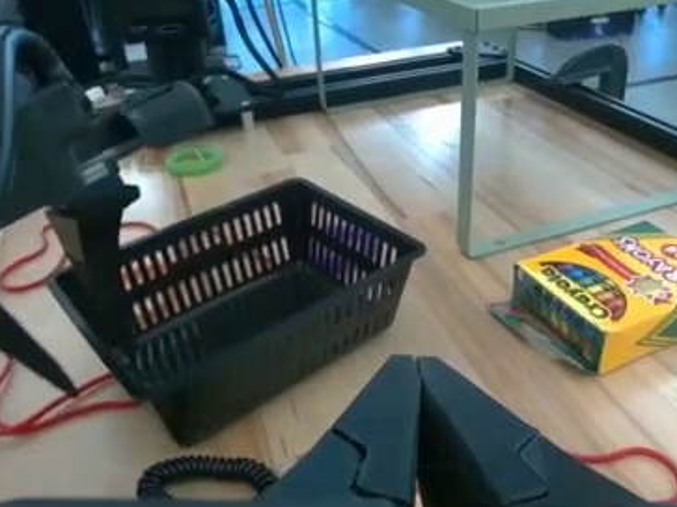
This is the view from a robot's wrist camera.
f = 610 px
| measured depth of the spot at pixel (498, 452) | 6.7 cm |
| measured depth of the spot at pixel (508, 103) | 63.3 cm |
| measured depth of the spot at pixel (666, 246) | 33.4 cm |
